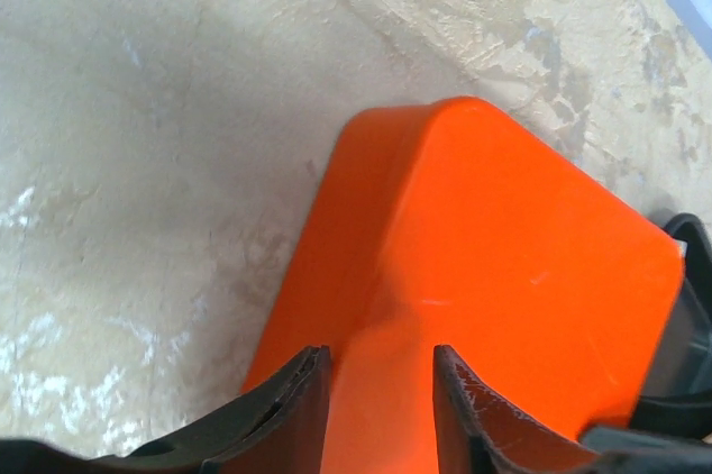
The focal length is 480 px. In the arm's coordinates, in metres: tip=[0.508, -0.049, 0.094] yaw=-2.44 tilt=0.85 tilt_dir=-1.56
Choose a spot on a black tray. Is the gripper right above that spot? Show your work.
Black tray: at (704, 334)
Spot straight below the gripper: (359, 343)
Error right in the image ≈ 0.421 m
Error up in the image ≈ -0.098 m
Image right, in the arm's axes = (cos(yaw), sin(yaw)) = (cos(-2.44), sin(-2.44)) = (-0.764, -0.645)
Image up, in the arm's axes = (-sin(yaw), cos(yaw)) = (0.645, -0.764)
Move = error right × image right + error up × image up = 0.421 × (-0.764, -0.645) + (-0.098) × (0.645, -0.764) = (-0.385, -0.197) m
Goal = tip + move = (0.508, -0.049) + (-0.385, -0.197) = (0.123, -0.246) m
Distance to move = √((-0.385)² + (-0.197)²) = 0.432 m
Lined up (within 0.02 m)? 0.432 ≥ 0.02, so no
